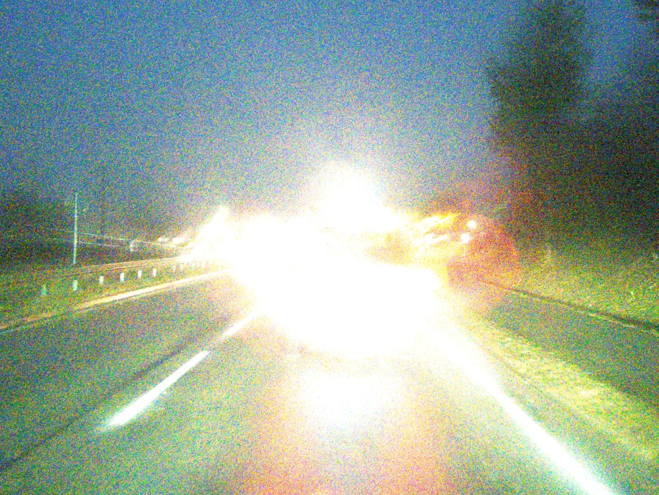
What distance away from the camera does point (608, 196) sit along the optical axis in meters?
23.2

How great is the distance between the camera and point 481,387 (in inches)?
319

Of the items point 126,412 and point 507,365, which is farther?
point 507,365

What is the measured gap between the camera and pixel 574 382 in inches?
299

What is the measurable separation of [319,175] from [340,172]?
1.14 meters

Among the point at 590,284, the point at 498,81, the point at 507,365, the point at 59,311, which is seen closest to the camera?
the point at 507,365

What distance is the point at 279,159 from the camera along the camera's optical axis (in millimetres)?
7179

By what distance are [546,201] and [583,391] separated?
22948 millimetres

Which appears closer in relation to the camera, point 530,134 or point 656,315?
point 656,315

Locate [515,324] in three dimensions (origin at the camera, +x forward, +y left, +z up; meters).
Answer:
(13.37, -3.41, -1.35)

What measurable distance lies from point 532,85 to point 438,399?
2276 cm

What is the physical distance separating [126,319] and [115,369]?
592 centimetres

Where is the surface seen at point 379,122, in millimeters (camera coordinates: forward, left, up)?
(7437, -506, 1208)

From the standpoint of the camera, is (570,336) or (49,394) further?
(570,336)

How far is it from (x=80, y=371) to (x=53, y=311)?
6.61m

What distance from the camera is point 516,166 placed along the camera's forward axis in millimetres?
40392

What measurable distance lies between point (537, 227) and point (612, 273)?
38.0 feet

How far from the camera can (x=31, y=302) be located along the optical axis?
15364 millimetres

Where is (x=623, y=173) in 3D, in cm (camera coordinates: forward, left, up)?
(2315, -941, 226)

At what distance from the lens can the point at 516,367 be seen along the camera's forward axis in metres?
8.68

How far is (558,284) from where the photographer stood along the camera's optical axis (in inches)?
908

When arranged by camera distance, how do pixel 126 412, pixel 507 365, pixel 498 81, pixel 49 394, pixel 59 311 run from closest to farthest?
pixel 126 412
pixel 49 394
pixel 507 365
pixel 59 311
pixel 498 81

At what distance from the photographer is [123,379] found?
27.3ft
